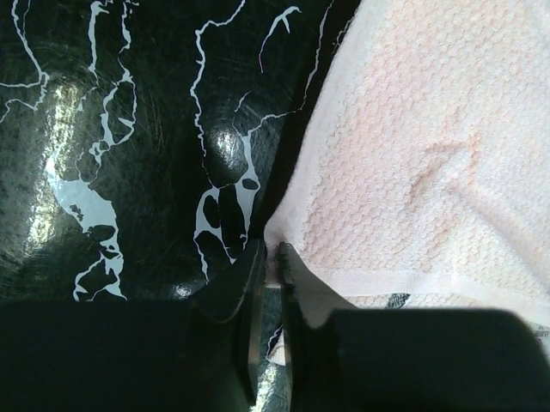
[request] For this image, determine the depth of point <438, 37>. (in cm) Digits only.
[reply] 14.6
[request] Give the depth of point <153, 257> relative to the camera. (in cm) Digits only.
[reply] 13.9
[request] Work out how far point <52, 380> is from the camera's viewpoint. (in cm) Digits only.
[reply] 3.0
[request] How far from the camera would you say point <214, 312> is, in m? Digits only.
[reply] 0.073
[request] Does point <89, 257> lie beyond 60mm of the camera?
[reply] Yes.
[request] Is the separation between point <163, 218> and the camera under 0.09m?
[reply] No.
